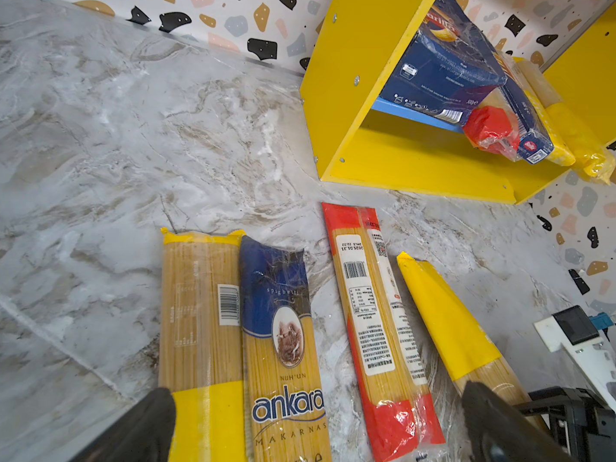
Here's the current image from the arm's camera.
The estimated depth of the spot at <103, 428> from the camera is 0.233 m.
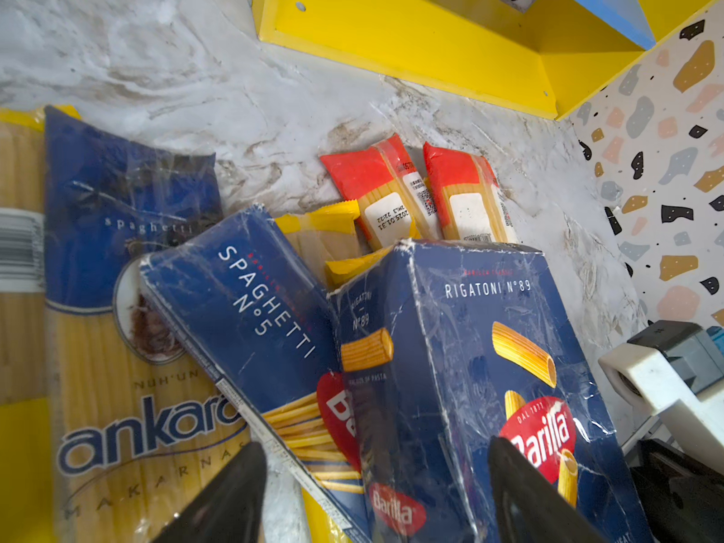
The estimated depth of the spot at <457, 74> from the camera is 0.401 m.
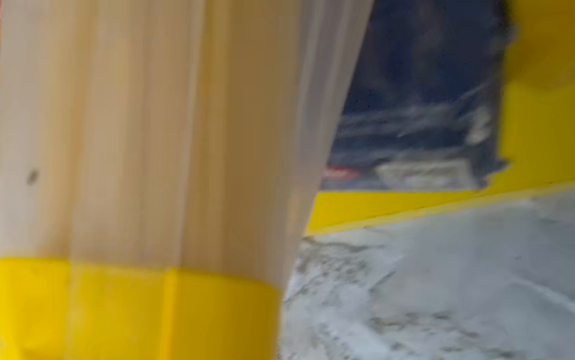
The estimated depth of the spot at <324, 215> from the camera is 0.340 m.
